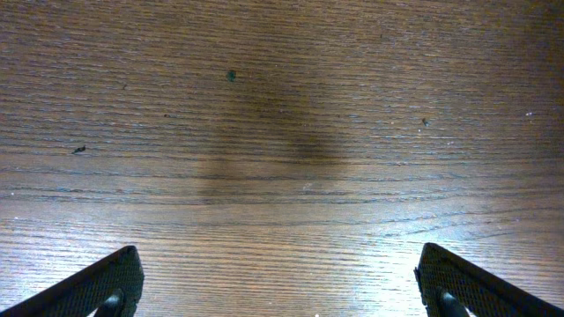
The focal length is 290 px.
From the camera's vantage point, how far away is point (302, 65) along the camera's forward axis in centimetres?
11.4

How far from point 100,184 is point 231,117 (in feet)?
0.204

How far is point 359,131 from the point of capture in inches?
4.74

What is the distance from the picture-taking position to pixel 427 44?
11.4 centimetres

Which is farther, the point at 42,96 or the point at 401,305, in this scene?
the point at 401,305

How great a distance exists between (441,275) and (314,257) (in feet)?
0.198

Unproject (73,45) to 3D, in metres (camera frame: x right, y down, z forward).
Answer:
(-0.080, -0.043, 0.107)

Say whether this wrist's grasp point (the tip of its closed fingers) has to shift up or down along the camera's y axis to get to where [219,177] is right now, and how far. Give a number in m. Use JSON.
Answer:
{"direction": "up", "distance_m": 0.026}

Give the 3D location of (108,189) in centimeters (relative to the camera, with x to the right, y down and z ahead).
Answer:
(-7.4, 1.3, 12.0)

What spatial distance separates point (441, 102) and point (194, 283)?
0.446 ft

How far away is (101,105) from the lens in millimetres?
113

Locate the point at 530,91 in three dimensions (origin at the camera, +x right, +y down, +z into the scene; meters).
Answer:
(0.105, -0.029, 0.120)

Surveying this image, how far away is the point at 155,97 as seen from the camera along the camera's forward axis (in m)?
0.113

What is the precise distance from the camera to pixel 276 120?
0.386 ft

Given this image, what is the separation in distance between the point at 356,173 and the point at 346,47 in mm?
52

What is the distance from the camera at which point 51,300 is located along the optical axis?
61mm

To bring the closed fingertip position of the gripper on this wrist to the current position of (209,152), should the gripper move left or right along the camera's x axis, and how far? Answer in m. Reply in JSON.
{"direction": "left", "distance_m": 0.030}

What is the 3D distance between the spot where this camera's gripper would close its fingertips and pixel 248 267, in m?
0.043

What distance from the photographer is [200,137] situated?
118 millimetres

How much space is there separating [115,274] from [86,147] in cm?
6.1

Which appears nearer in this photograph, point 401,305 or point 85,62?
point 85,62

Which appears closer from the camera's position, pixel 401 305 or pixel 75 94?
pixel 75 94

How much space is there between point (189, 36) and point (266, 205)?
2.95 inches

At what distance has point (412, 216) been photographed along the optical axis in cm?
13.0

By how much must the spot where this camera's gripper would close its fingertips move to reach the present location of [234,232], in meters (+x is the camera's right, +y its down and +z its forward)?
(-0.021, -0.001, 0.032)
